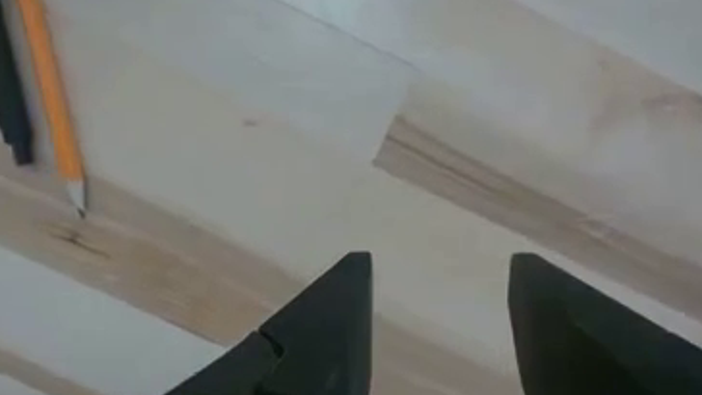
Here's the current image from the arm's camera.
Compared with the surface at x=546, y=320, the surface at x=324, y=47 is farther from the lens by 0.165 metres.
The straight-line distance between the surface at x=623, y=199 and the surface at x=693, y=316 is 0.058 metres.
The straight-line distance between the surface at x=278, y=31 and the surface at x=602, y=182 is 0.148 metres.
The distance from the camera to the surface at x=602, y=182 is 0.257 metres.
A straight line from the surface at x=33, y=62 to the surface at x=324, y=47 would be 0.114 metres long.
The z-distance from the camera to the surface at x=623, y=199 is 0.257 metres.
The surface at x=33, y=62 appears at a camera distance of 0.248 metres.
